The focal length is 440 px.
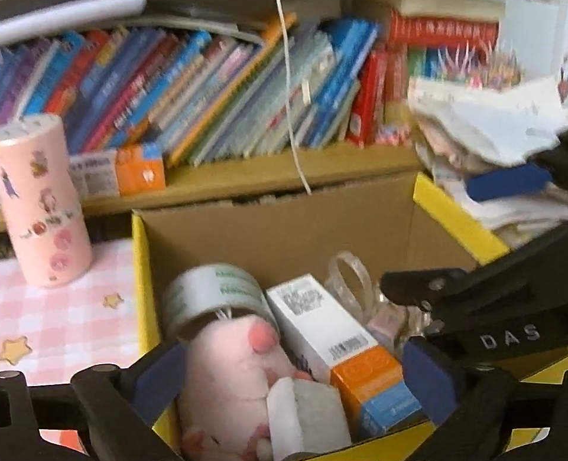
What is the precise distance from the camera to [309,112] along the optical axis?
59.2 cm

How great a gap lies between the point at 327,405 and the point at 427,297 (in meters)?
0.103

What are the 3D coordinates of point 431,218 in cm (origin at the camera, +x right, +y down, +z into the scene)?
(12.2, -1.0, 35.3)

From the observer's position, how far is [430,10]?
552 mm

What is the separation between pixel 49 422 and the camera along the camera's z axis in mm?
84

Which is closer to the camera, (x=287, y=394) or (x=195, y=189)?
(x=287, y=394)

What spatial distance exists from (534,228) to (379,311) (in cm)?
23.6

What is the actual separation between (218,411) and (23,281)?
0.310m

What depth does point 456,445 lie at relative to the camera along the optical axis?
6.5cm

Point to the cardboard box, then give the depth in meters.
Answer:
(295,227), 0.351 meters

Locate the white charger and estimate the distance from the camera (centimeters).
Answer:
(312, 419), 22.6 centimeters

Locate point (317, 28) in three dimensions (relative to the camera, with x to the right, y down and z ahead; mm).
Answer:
(47, -293, 592)

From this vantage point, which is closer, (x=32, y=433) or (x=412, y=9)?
(x=32, y=433)

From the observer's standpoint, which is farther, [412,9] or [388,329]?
[412,9]

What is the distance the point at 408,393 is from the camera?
0.250 m

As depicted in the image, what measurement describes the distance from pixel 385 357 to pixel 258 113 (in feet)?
1.260

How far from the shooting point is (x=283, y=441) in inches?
8.64

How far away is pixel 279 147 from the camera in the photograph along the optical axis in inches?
23.68

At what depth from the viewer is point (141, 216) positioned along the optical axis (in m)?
0.314
